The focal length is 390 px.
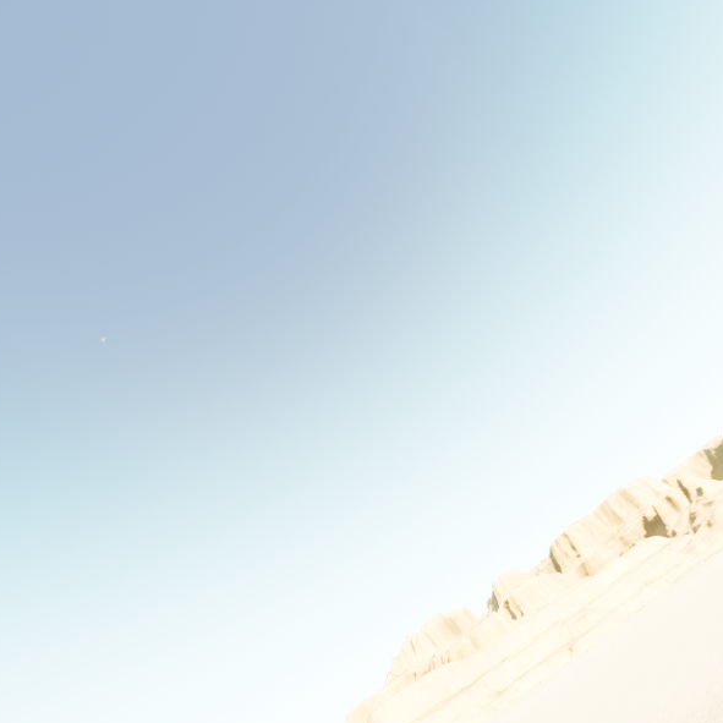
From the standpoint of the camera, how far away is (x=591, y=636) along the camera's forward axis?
212ft

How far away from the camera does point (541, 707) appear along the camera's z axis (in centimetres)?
4270

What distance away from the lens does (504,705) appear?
60563mm

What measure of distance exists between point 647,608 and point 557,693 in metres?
26.7

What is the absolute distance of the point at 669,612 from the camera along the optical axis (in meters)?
45.6

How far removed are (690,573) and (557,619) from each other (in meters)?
23.6

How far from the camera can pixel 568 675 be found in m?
51.8

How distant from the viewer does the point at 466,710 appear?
6076cm

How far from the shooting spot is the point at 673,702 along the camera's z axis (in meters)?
18.3

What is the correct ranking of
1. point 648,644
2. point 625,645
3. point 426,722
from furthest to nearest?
point 426,722 → point 625,645 → point 648,644

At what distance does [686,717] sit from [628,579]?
252 ft

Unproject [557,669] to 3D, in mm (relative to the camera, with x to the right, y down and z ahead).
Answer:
(31857, 50460, 63714)

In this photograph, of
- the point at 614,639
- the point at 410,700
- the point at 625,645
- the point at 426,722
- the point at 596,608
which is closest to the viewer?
the point at 625,645

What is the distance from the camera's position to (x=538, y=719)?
36.8 metres

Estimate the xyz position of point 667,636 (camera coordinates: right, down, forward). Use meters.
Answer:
(25.94, 23.46, 33.42)

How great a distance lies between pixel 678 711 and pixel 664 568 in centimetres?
7575

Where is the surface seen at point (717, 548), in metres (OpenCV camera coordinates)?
(64.54, 34.14, 71.94)

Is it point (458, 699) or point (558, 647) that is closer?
point (458, 699)

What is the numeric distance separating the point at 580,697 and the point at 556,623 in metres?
46.3

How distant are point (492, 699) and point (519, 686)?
5.38m

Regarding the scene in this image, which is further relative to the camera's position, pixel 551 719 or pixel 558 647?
pixel 558 647

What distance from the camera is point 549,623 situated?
240 ft

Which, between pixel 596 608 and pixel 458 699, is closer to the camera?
pixel 458 699
